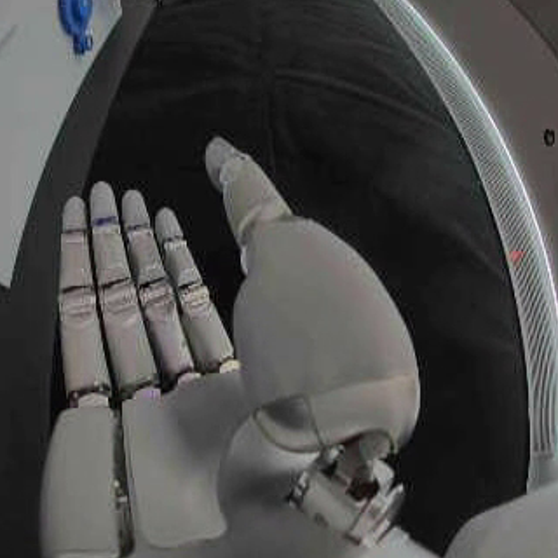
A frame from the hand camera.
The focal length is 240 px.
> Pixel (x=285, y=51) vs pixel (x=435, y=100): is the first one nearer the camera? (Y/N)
Y
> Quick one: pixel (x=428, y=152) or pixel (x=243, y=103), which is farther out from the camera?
pixel (x=428, y=152)
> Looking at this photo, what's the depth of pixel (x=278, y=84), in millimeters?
783mm
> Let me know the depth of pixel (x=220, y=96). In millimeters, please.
703mm
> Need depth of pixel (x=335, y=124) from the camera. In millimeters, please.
802mm
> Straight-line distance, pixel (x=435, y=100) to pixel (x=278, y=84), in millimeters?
1038mm
